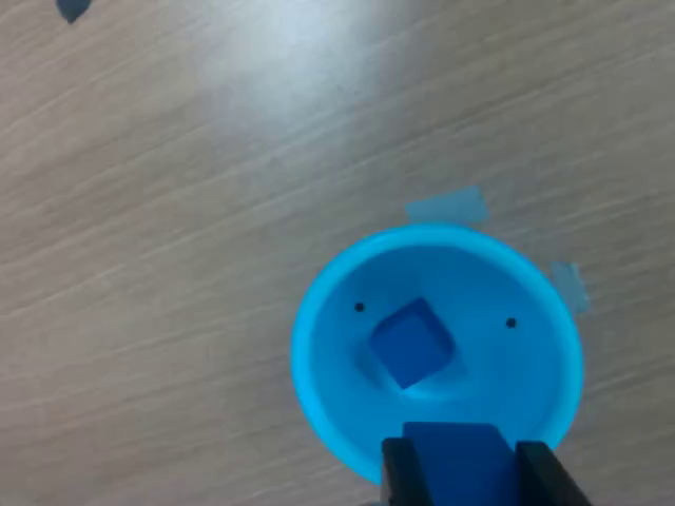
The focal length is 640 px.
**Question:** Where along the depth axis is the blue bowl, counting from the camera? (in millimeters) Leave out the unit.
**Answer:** 272

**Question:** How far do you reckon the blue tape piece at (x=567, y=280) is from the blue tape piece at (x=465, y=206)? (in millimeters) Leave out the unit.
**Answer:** 55

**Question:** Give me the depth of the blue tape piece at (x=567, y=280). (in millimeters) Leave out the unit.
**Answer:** 284

